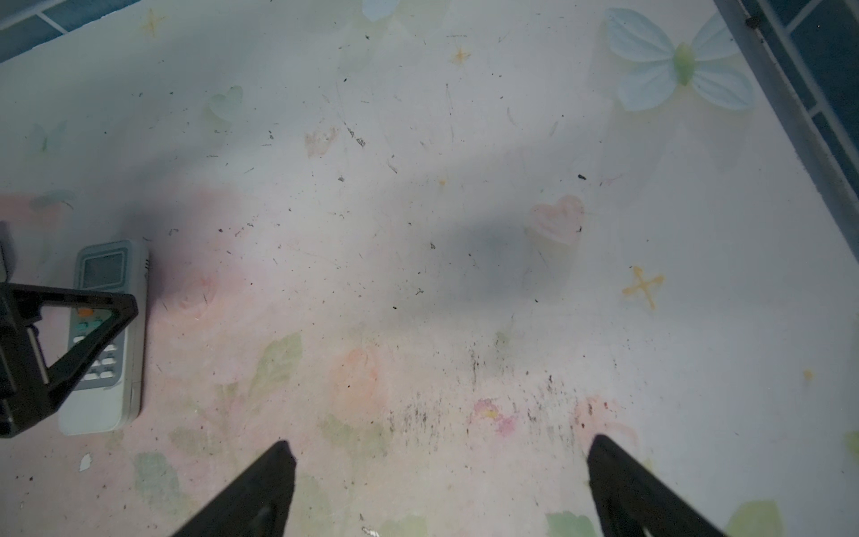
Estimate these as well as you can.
Along the approach vector, what's the offset from the TCP to the white plastic remote at 112,267? [centimeters]
16.2 cm

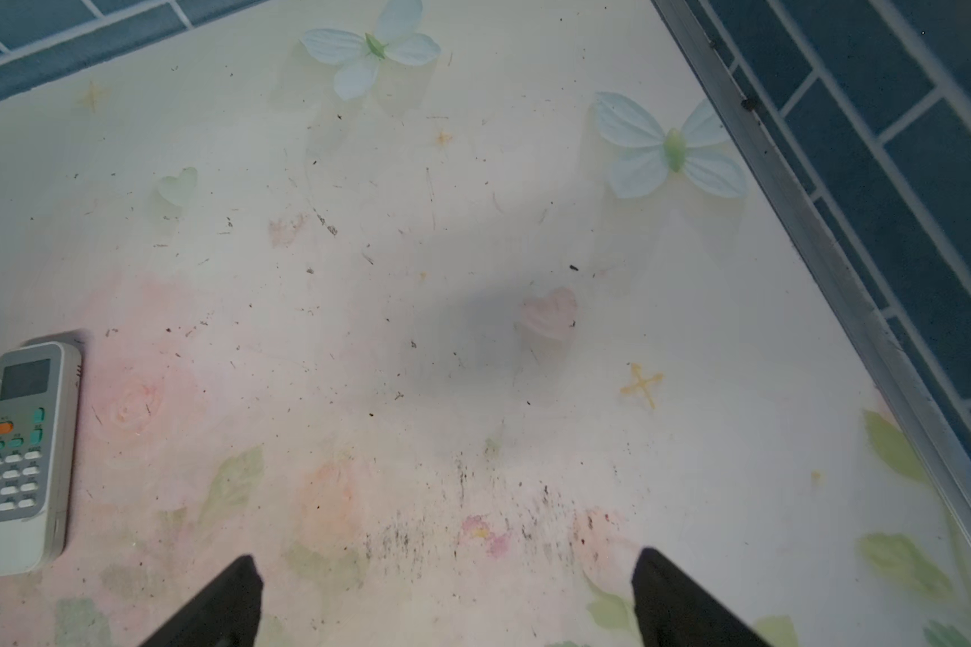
Along the approach vector, what's the offset from the TCP to the white plastic remote at 16,532? [centimeters]
10.6 cm

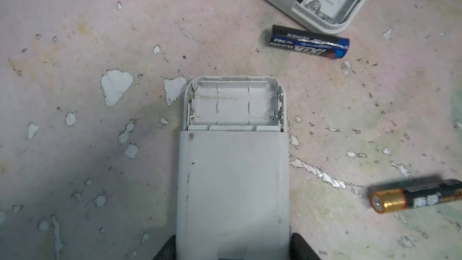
Along the approach vector, what's the offset from the TCP to the orange-gold battery at 430,194? [centimeters]
0.6 cm

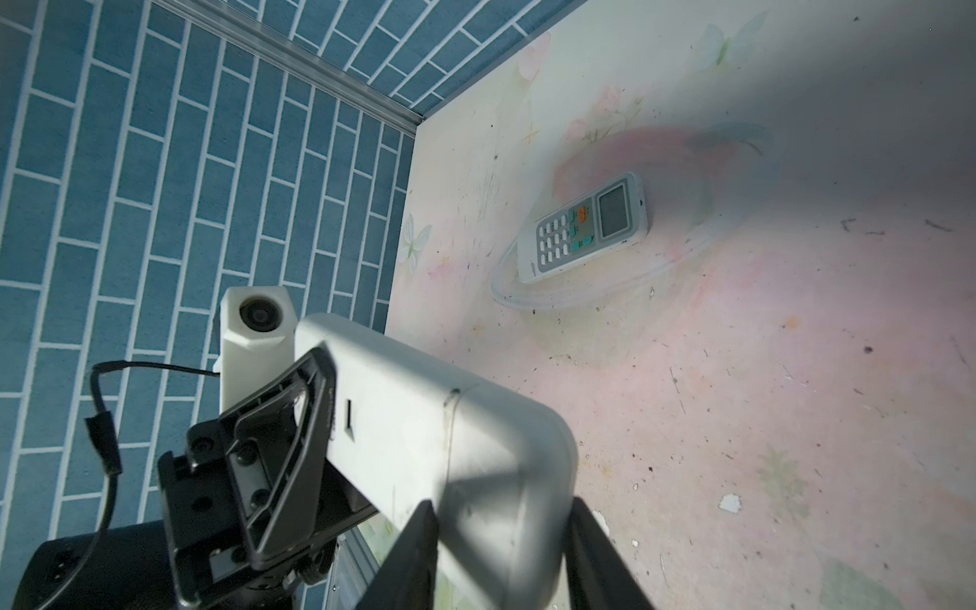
Along the approach vector, what's the offset from the TCP to the white remote control at 601,223? [centimeters]
22.7 cm

